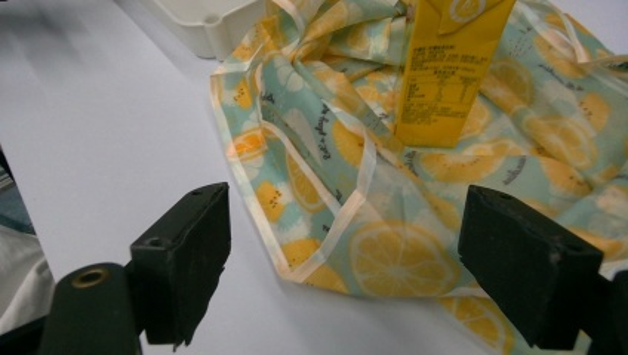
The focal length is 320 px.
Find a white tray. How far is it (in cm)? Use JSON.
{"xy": [211, 24], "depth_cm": 25.4}
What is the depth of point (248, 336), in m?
0.164
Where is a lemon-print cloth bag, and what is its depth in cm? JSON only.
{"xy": [354, 195], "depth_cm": 15.2}
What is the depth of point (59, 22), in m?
0.349
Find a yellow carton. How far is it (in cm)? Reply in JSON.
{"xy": [458, 25], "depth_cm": 14.7}
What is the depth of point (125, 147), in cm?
24.4
